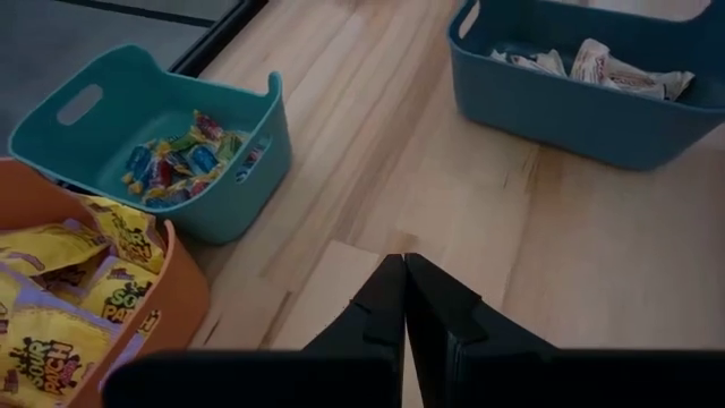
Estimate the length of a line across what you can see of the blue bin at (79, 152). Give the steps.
True span ≈ 20.9 cm
Edges: (66, 84), (283, 175)
Span in pixels = sqrt((283 - 66)^2 + (175 - 84)^2) = 235 px
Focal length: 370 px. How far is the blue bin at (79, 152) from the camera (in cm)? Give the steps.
Depth = focal length * true span / span in pixels = 370 * 20.9 / 235 = 32.9 cm
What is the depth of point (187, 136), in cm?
35.8
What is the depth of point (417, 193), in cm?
30.8
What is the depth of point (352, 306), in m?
0.072
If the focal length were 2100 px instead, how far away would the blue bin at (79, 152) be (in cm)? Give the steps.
Depth = focal length * true span / span in pixels = 2100 * 20.9 / 235 = 186.8 cm
